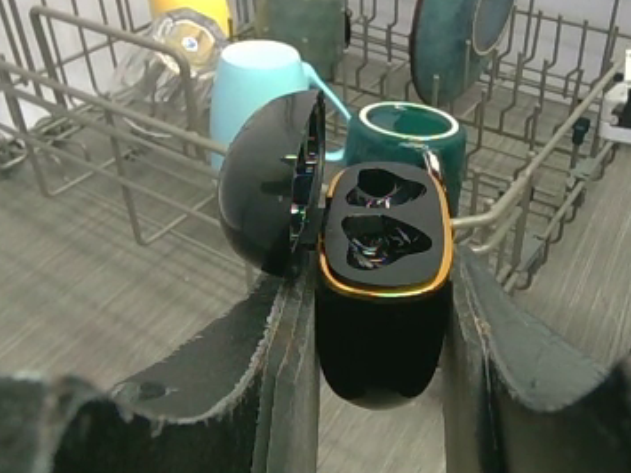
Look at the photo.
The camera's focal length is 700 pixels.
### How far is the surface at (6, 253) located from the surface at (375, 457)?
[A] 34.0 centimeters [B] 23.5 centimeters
[A] 34.0 centimeters

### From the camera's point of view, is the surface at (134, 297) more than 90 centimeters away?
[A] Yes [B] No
[B] No

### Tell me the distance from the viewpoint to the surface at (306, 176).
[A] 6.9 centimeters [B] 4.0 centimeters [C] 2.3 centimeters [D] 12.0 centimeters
[D] 12.0 centimeters

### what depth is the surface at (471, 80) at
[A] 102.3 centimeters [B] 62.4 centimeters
[B] 62.4 centimeters

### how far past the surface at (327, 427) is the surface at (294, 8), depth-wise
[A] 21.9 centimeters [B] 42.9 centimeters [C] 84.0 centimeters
[A] 21.9 centimeters

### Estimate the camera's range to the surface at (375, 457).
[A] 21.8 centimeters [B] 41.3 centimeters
[B] 41.3 centimeters

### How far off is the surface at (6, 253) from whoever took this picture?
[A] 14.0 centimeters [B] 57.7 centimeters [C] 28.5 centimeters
[B] 57.7 centimeters

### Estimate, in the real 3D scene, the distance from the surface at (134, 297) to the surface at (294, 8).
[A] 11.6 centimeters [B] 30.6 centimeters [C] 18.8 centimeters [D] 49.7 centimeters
[B] 30.6 centimeters

